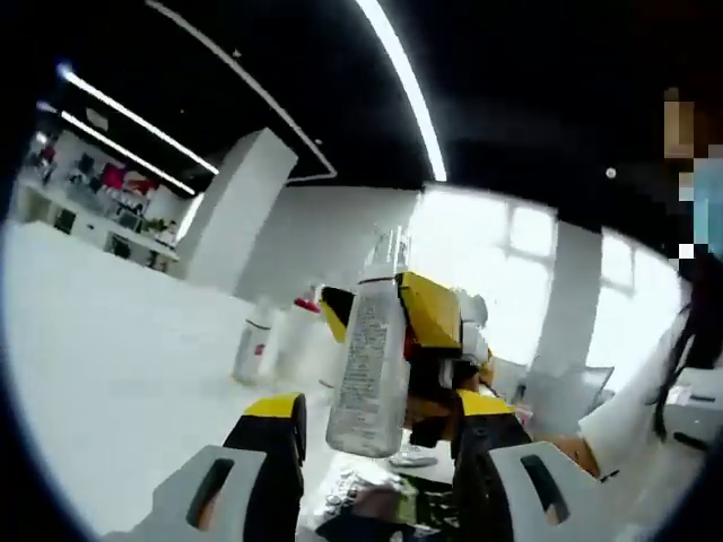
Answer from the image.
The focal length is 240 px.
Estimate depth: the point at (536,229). 213.5 centimetres
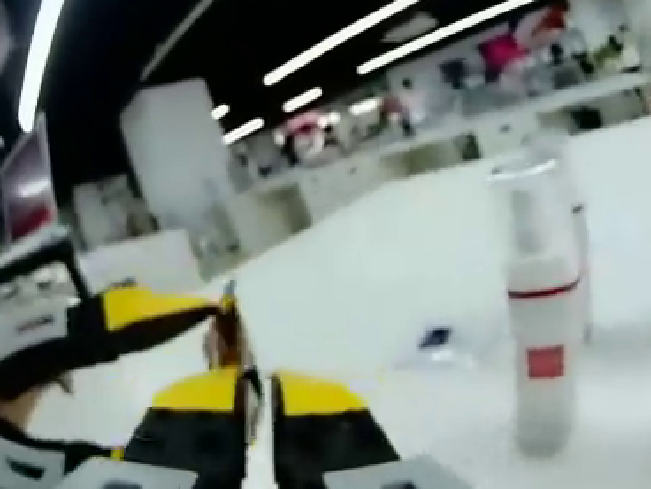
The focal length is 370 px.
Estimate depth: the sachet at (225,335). 14.4 centimetres
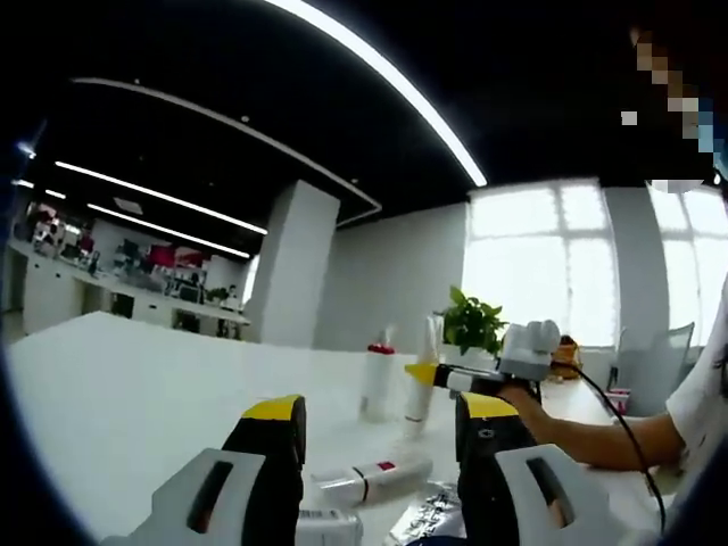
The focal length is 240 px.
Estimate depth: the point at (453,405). 49.7 centimetres
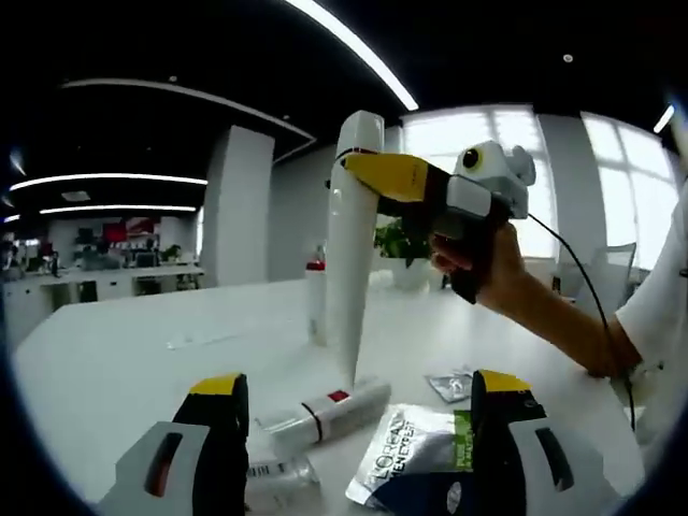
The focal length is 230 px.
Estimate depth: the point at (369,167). 11.8 centimetres
